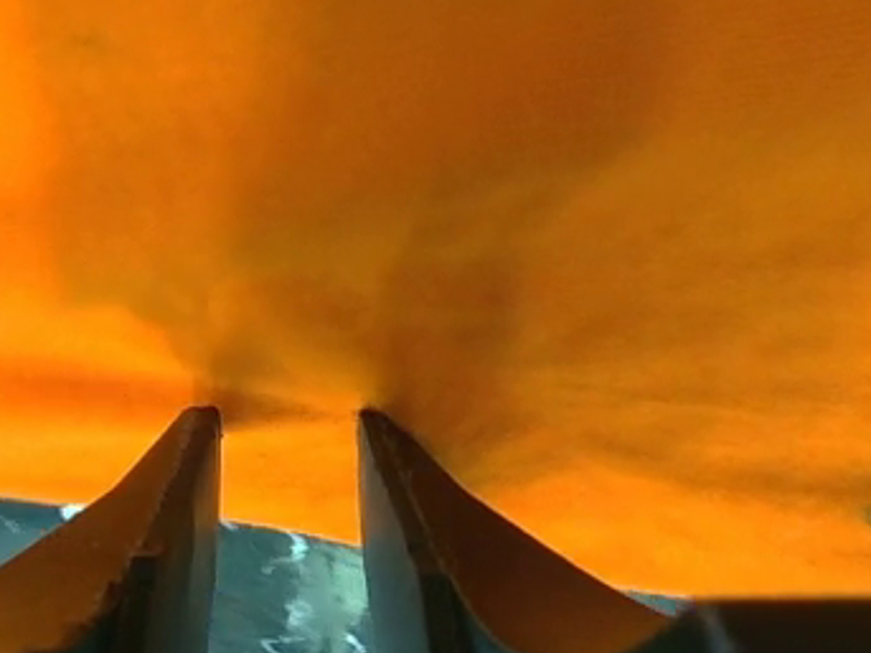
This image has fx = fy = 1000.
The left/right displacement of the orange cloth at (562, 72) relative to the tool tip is 3 centimetres to the right.
